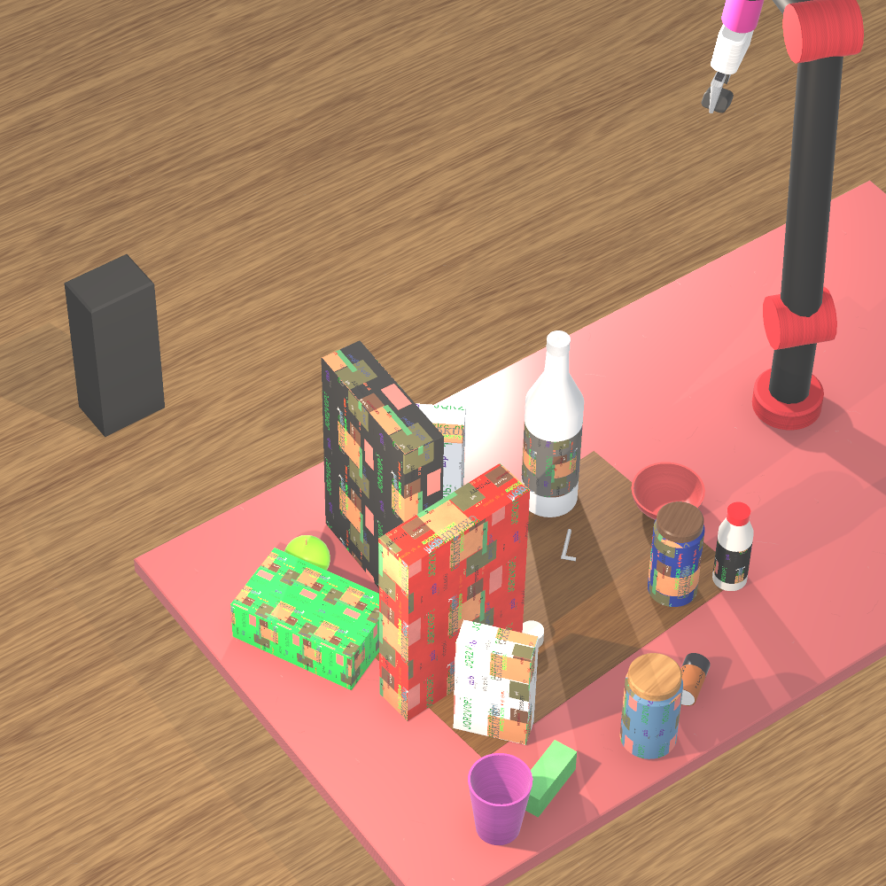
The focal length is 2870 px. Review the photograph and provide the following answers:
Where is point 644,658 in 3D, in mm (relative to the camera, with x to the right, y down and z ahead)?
(245, 263, 3495)

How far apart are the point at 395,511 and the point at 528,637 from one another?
0.801ft

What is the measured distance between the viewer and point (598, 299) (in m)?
5.343

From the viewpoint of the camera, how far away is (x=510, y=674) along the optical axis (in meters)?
3.472

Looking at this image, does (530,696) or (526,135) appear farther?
(526,135)

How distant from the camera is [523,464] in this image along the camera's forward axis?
3787mm

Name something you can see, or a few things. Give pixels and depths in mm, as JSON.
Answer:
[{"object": "cup", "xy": [499, 796], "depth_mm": 3487}, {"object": "charger", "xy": [720, 102], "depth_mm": 4009}]

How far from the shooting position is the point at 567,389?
12.034 ft

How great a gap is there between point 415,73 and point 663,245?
68.2 cm

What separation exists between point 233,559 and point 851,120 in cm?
234.8

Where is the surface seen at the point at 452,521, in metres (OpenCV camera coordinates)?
(0.011, 0.093, 3.411)

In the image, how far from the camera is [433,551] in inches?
133.18

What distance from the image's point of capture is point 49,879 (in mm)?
4471

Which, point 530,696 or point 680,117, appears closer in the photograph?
point 530,696

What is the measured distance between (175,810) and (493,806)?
1.276 meters

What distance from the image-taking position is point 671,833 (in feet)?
14.910

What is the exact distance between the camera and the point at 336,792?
11.543 ft

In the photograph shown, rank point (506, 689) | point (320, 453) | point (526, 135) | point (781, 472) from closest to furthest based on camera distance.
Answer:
point (506, 689) → point (781, 472) → point (320, 453) → point (526, 135)
